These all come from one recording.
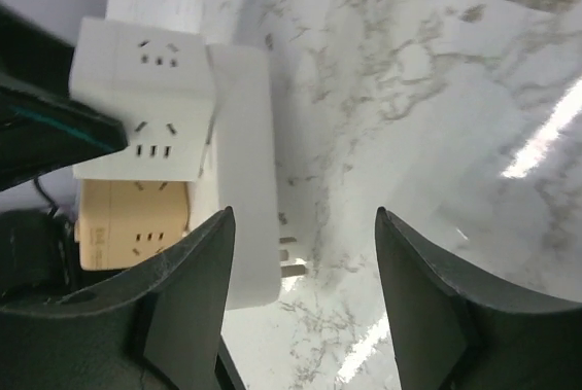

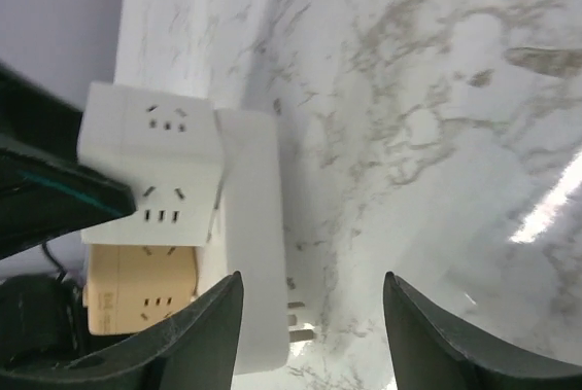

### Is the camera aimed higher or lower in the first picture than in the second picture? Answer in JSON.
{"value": "lower"}

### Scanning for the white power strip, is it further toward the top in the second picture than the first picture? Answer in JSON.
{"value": "no"}

